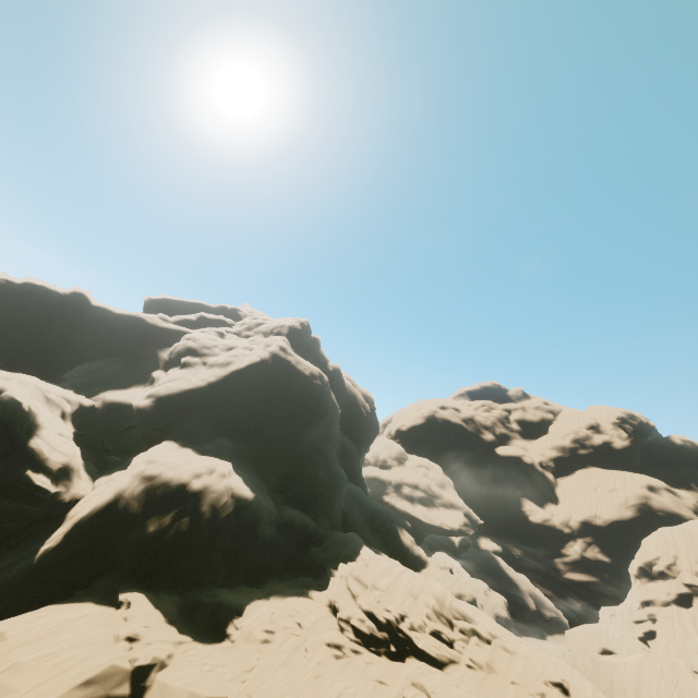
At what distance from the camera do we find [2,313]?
128 feet

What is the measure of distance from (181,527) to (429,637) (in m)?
15.7

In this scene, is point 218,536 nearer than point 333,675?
No

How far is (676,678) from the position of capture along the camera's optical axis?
131 feet

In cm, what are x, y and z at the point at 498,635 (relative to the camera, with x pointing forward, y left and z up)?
(1972, -847, -1618)

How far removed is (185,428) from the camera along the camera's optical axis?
31250 millimetres

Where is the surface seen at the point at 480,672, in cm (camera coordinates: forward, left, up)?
(1783, -671, -1652)

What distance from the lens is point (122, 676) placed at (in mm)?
14117

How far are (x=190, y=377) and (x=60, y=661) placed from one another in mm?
24685

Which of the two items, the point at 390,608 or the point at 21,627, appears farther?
the point at 390,608

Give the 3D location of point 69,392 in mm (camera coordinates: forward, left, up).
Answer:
(31297, 25086, -3863)

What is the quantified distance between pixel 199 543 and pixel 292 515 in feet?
34.9

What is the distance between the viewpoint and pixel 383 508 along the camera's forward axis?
48594 millimetres

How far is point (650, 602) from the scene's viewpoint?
56.8 m

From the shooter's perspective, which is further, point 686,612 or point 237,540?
point 686,612

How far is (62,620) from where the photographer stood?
16062 mm

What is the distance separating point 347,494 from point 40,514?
101 ft

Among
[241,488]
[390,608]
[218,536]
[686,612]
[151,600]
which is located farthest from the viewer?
[686,612]

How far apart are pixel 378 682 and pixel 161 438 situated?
23.7 meters

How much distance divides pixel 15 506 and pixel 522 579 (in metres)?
89.6

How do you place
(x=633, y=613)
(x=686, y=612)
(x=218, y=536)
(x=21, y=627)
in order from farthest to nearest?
(x=633, y=613)
(x=686, y=612)
(x=218, y=536)
(x=21, y=627)

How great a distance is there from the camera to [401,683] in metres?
15.9

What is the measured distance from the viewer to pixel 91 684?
13516 millimetres
